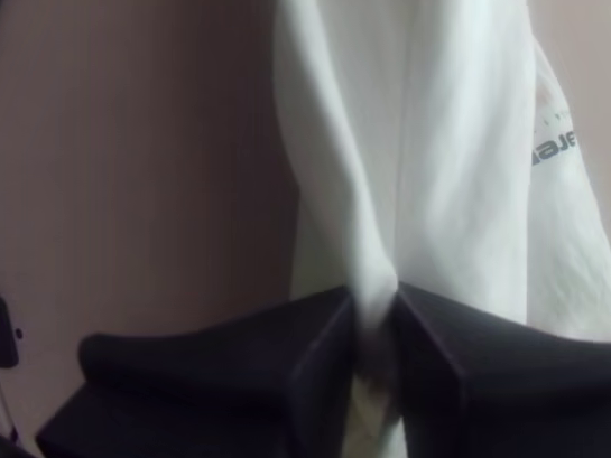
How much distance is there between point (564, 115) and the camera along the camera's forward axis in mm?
154

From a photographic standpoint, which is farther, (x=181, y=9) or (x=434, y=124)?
(x=181, y=9)

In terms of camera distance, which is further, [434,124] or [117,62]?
[117,62]

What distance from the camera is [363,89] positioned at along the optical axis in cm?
12.7

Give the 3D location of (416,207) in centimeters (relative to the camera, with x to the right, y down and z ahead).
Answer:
(3.8, -0.7, 12.7)

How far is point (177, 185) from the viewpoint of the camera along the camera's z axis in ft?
0.585

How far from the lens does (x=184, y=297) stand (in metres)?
0.176

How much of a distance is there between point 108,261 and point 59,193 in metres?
0.052

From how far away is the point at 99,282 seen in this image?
0.182m

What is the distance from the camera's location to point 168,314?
0.176 m

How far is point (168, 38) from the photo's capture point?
18.3cm

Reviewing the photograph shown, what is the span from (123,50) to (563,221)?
0.246 meters

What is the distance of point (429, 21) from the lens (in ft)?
0.394

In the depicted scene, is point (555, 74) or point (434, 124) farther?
point (555, 74)

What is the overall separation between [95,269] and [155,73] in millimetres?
107

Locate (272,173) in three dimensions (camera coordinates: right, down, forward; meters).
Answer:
(-0.015, -0.025, 0.173)

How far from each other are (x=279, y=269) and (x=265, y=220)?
0.075 ft

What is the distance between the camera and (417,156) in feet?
0.411

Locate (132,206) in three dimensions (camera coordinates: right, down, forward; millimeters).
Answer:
(-88, -9, 181)

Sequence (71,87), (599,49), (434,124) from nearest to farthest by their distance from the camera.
(434,124) < (599,49) < (71,87)

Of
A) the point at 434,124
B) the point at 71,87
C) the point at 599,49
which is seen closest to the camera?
the point at 434,124

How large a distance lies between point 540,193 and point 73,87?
25.8 cm

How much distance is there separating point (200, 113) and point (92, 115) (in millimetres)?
70
